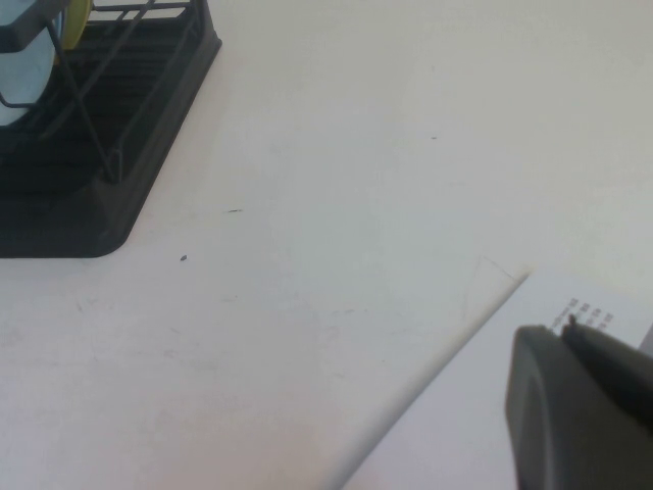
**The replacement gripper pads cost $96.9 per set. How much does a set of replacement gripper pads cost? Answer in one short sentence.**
A set of replacement gripper pads costs $96.9.

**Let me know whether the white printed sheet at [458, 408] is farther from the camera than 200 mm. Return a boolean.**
True

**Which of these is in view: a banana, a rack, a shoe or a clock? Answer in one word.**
Rack

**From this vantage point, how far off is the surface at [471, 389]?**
254 mm.

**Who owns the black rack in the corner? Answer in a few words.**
Can't tell from the photo

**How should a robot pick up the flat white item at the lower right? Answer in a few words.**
Gently, by its edge

